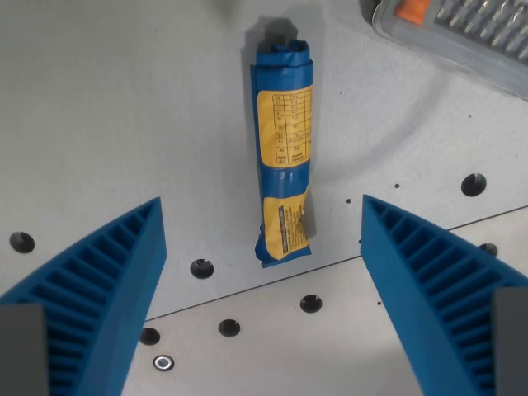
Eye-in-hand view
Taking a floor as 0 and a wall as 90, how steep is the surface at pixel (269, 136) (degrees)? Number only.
30
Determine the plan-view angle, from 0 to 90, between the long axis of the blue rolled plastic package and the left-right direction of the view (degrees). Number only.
88
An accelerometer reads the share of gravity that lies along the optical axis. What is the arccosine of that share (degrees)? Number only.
25
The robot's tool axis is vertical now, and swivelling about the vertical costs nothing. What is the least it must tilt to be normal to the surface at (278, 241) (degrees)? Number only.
10
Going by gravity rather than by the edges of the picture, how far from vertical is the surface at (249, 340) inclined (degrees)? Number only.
90
